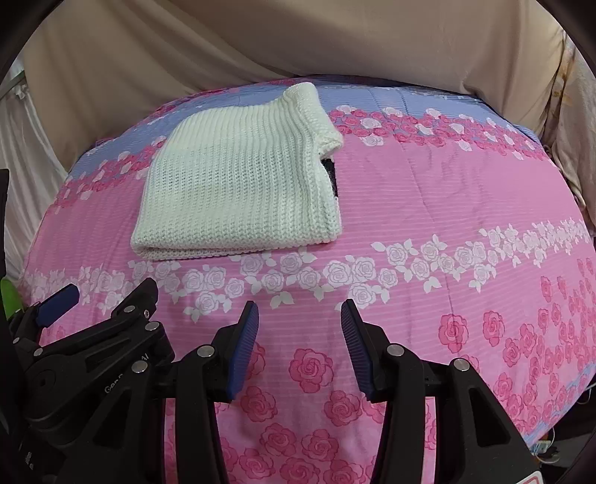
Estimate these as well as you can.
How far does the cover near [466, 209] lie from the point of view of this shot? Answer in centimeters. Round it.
~25 centimeters.
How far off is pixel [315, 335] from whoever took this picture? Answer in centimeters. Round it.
~19 centimeters.
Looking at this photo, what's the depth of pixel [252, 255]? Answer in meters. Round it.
~0.24 meters.
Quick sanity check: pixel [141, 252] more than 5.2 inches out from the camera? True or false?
True.
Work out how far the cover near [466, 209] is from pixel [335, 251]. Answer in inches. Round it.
~8 inches.
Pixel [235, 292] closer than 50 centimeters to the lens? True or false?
True.
